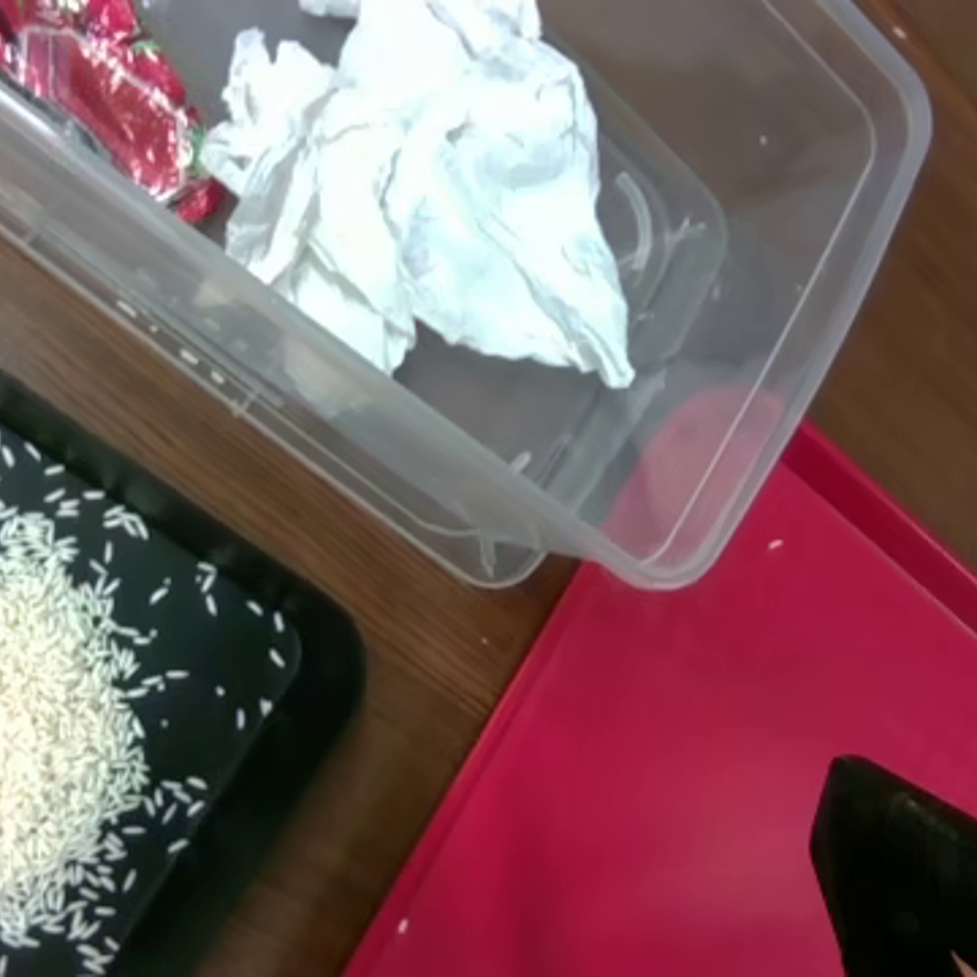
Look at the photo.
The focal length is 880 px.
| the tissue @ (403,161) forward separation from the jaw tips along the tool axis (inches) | 10 |
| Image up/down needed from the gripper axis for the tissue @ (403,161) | up |
